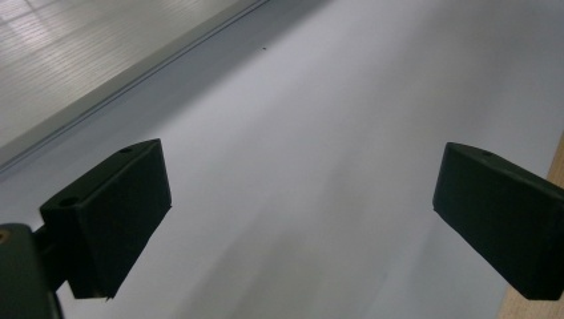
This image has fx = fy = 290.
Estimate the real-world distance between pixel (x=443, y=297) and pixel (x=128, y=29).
Around 25.7 cm.

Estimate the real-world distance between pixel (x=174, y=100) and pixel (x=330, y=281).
Around 14.7 cm.

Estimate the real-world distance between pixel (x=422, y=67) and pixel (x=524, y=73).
Around 7.4 cm.

